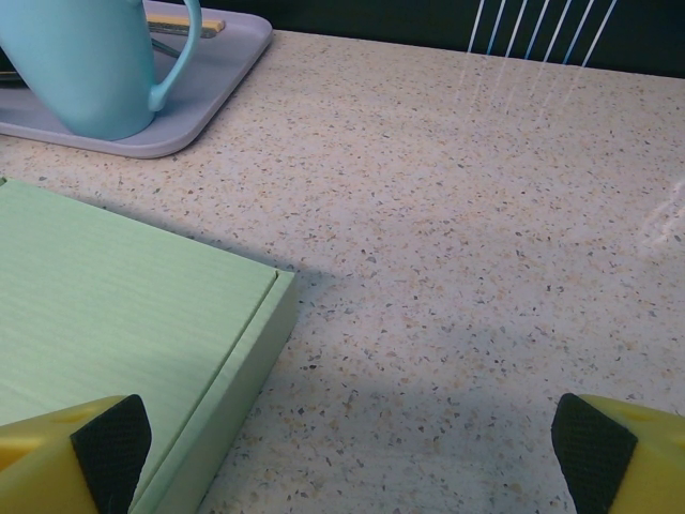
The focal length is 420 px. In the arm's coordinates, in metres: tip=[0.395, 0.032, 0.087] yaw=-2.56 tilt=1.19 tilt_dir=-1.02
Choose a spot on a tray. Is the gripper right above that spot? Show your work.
Tray: pixel (222, 59)
Where the gripper would land: (335, 500)
Error right in the picture ≈ -0.101 m
Error up in the picture ≈ 0.330 m
Picture right, in the arm's axes = (cos(yaw), sin(yaw)) = (cos(-2.56), sin(-2.56)) = (-0.836, -0.549)
Picture up, in the arm's axes = (-sin(yaw), cos(yaw)) = (0.549, -0.836)
Move = error right * picture right + error up * picture up = -0.101 * (-0.836, -0.549) + 0.330 * (0.549, -0.836) = (0.266, -0.220) m
Goal = tip + move = (0.395, 0.032) + (0.266, -0.220) = (0.661, -0.188) m
Distance to move = sqrt(0.266^2 + (-0.220)^2) = 0.345 m
Lined up (within 0.02 m)? 0.345 >= 0.02, so no
